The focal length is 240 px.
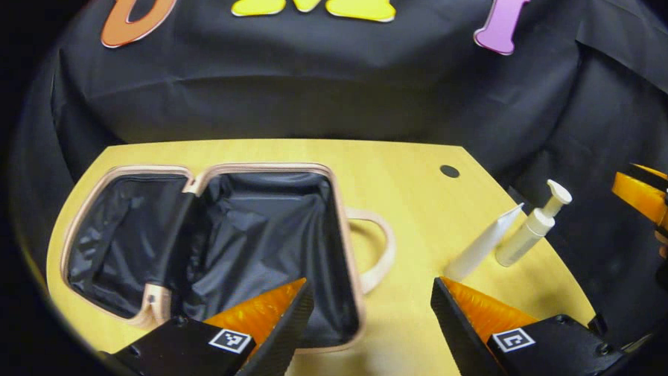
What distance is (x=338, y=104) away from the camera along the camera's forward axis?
54.7cm

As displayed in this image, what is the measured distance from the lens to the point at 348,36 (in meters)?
0.424

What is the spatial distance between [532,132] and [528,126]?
3.6cm

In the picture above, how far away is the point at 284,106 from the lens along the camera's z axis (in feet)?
1.746

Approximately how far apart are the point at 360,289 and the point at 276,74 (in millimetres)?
501

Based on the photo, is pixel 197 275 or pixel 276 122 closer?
pixel 197 275

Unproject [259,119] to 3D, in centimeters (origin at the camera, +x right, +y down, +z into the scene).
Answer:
(-18.9, -18.8, 54.8)

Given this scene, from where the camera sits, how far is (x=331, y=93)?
523 mm

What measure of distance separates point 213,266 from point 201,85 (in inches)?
17.95

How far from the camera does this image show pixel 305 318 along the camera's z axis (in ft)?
0.393

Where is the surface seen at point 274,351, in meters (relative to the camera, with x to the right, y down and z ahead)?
(-0.028, 0.073, 0.073)

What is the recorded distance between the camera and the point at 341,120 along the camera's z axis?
58.0cm

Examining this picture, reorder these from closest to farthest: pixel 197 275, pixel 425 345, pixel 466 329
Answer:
pixel 466 329, pixel 425 345, pixel 197 275

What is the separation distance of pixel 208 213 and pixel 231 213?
4.0 centimetres

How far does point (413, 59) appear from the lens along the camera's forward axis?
47.1 centimetres

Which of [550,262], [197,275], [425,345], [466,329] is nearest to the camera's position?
[466,329]

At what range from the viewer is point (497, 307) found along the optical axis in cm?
7.9

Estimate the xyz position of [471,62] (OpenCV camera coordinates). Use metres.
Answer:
(0.347, -0.385, 0.475)

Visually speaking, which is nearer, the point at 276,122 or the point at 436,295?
the point at 436,295

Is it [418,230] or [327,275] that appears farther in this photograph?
[418,230]

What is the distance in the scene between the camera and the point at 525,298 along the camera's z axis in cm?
26.4

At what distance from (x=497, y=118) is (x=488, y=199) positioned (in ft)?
1.174

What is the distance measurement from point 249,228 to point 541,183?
1.006m
